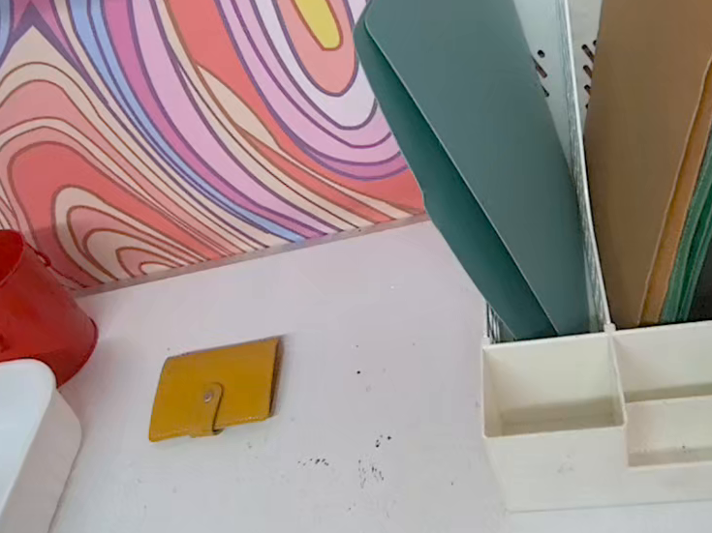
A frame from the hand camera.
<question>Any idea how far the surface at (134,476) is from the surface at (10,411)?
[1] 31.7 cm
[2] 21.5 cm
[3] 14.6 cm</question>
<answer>[3] 14.6 cm</answer>
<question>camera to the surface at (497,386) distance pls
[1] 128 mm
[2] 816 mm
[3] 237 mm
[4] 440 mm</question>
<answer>[4] 440 mm</answer>
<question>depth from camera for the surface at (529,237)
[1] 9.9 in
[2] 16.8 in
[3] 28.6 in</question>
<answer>[2] 16.8 in</answer>
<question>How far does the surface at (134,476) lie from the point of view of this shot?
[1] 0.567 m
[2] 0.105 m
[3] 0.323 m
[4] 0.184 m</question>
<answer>[1] 0.567 m</answer>
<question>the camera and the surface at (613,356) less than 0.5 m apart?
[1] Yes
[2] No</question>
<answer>[1] Yes</answer>
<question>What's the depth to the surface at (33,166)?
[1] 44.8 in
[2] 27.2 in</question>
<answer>[2] 27.2 in</answer>
